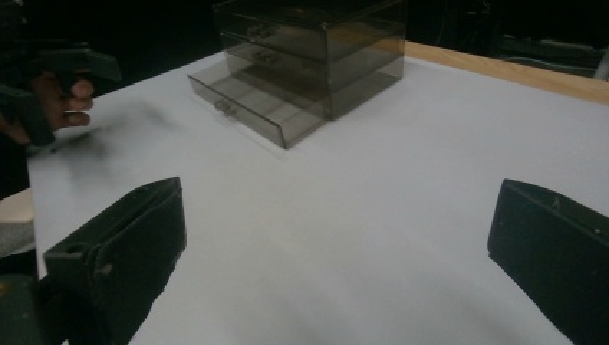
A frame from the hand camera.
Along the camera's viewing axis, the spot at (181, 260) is 24.3 cm out.
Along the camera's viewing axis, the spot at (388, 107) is 37.1 cm out.
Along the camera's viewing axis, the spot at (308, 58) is 33.7 cm out.
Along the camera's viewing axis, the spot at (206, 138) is 37.3 cm out.
